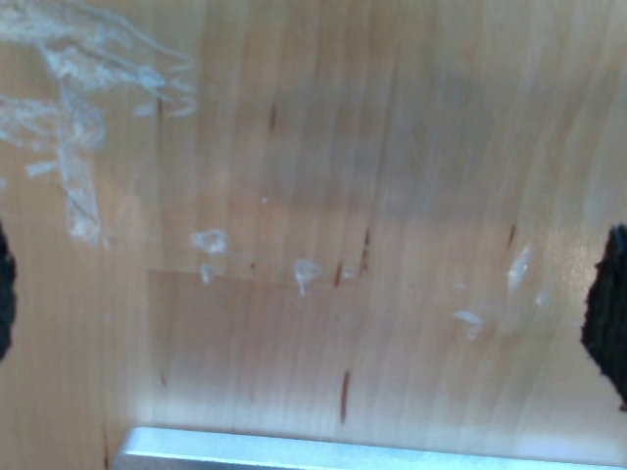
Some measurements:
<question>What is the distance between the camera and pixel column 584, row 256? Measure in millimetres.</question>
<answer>117mm</answer>
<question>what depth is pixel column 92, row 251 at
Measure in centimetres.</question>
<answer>12.1cm</answer>
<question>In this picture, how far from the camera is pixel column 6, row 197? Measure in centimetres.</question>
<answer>11.6cm</answer>
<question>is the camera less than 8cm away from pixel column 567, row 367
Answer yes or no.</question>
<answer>no</answer>
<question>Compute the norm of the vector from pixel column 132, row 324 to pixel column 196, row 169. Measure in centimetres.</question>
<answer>4.0cm</answer>
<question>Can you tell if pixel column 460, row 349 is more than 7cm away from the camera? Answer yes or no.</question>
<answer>yes</answer>
